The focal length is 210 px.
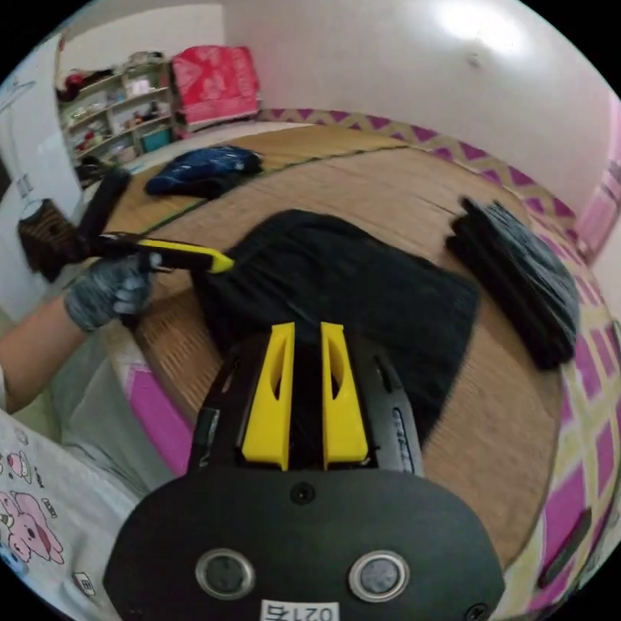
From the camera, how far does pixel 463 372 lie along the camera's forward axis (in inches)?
8.96

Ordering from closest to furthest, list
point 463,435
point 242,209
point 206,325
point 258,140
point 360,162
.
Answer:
point 463,435 < point 206,325 < point 242,209 < point 360,162 < point 258,140

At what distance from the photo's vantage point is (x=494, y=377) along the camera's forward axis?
222 mm

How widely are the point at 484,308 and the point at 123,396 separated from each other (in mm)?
563

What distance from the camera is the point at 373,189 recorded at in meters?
0.561

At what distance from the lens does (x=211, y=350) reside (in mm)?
244

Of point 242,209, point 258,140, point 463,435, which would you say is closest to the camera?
point 463,435

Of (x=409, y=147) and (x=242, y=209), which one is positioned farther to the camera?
(x=409, y=147)

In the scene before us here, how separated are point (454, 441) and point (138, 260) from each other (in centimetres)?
41.9

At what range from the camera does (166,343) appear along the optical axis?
0.248 m

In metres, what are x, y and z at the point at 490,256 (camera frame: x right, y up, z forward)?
(0.343, 0.110, 0.323)

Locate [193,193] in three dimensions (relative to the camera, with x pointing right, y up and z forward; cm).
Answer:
(-32.7, 33.6, 51.4)

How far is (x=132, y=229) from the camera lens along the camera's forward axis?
0.410 metres

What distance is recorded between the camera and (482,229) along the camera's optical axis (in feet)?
1.085

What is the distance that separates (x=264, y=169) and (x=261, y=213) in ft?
1.096

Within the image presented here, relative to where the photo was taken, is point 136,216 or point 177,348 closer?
point 177,348

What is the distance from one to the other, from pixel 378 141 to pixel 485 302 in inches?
57.78

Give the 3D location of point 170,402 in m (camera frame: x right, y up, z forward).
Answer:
(-0.168, -0.107, 0.210)

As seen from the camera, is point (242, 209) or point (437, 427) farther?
point (242, 209)

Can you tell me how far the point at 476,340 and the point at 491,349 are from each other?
0.031 meters

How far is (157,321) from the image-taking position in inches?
10.54

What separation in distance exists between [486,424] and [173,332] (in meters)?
0.421

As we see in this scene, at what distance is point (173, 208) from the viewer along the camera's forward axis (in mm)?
461
